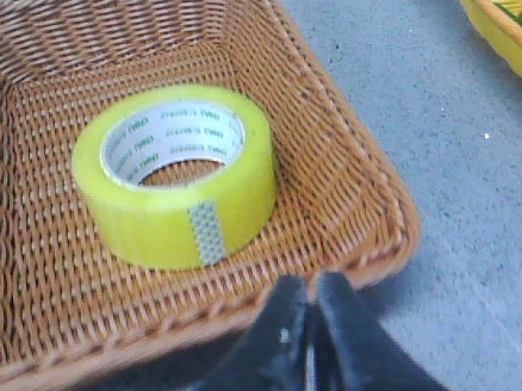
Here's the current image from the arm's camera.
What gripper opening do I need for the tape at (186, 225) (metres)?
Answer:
0.102 m
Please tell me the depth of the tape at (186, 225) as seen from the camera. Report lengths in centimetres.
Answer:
30.2 cm
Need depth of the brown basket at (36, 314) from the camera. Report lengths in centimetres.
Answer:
31.1 cm
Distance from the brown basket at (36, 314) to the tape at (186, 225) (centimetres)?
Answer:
9.3 cm
